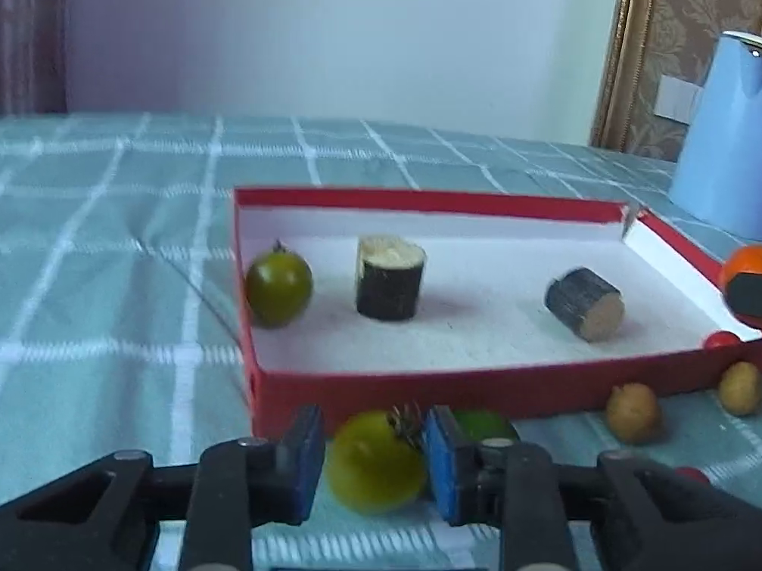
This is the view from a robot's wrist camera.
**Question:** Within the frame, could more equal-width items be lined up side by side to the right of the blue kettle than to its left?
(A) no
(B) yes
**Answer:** A

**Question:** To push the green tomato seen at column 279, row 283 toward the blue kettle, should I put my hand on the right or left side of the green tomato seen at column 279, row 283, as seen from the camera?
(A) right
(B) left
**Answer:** B

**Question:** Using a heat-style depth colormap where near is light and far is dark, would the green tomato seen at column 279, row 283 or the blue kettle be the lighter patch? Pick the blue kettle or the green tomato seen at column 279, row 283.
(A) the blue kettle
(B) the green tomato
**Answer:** B

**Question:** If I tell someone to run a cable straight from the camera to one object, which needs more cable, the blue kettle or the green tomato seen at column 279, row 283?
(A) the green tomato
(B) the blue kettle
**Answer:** B

